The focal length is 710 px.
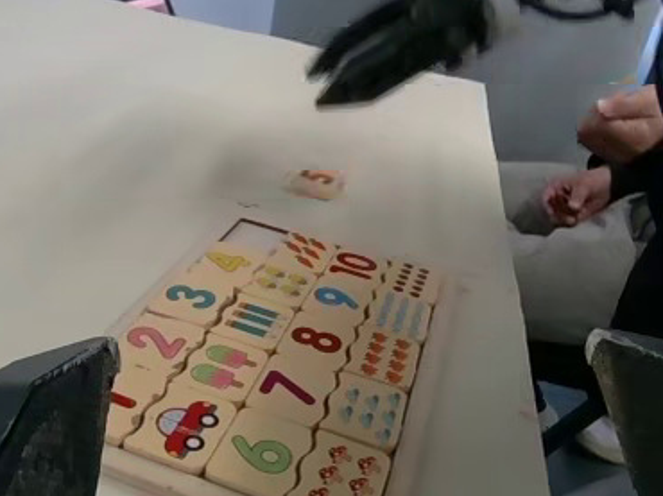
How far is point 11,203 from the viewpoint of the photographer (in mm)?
353

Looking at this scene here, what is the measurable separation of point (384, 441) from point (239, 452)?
54mm

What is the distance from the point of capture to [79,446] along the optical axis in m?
0.083

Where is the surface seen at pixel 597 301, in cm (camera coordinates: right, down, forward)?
(38.3, 7.9, 103.6)

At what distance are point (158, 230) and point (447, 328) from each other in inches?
6.05

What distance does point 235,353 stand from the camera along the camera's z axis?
279 millimetres

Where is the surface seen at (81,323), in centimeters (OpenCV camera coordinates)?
(-10.1, 3.0, 27.8)

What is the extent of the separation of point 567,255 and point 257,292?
83.1 centimetres

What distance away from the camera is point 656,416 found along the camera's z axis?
8.9cm

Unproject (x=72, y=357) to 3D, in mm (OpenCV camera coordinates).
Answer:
(-32, 14, 85)

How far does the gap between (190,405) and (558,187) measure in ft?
3.577

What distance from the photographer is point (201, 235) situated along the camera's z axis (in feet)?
1.206

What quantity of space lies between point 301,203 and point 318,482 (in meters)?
0.227

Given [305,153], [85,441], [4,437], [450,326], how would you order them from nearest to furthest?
1. [4,437]
2. [85,441]
3. [450,326]
4. [305,153]

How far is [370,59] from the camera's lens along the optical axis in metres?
0.386

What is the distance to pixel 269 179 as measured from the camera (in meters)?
0.450

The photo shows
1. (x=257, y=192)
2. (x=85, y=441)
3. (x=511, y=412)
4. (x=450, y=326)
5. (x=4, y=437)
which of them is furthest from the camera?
(x=257, y=192)

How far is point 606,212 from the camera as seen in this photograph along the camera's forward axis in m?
1.209

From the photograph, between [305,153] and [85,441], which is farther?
[305,153]

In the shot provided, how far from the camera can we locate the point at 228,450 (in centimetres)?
23.1

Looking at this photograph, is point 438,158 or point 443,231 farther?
point 438,158

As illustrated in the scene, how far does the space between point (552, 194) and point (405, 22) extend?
0.910 meters

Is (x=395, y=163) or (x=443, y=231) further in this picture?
(x=395, y=163)
